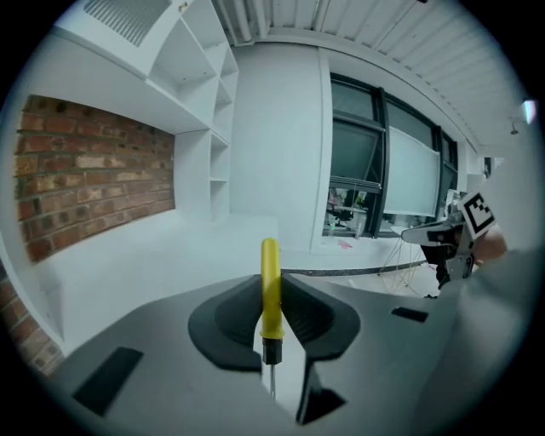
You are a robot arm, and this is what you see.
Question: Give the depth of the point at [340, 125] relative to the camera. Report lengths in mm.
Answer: Around 1282 millimeters

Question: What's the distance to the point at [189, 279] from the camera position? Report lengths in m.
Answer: Around 0.258 meters

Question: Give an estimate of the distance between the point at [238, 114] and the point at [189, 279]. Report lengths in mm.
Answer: Around 1265 millimeters

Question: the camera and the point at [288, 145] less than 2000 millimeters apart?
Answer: Yep

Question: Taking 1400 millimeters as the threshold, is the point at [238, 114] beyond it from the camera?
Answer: Nope

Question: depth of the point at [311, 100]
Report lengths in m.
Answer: Around 0.931 meters

